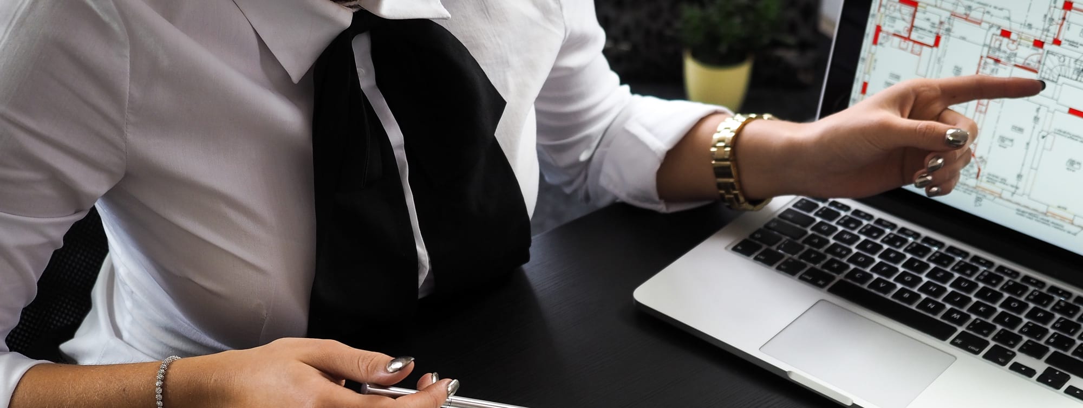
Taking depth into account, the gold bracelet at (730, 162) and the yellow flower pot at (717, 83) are 121.8 centimetres apart.
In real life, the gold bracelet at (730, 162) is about 6.8 centimetres long.
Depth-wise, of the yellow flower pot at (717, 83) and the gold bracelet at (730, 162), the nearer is the gold bracelet.
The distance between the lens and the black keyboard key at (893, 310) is 88.6 centimetres.
